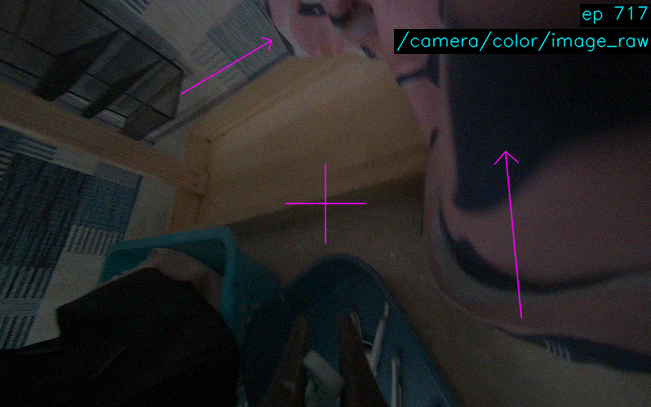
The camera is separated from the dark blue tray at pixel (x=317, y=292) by 24 cm.
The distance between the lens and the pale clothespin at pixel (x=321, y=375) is 7 cm.
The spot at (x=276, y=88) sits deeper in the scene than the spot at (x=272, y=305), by 17 cm.
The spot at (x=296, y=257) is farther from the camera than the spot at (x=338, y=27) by 10 cm.
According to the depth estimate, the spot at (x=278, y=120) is 40 cm from the camera.
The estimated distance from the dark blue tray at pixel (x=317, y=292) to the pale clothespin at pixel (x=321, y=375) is 18 cm.
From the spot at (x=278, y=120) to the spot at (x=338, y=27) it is 22 cm.
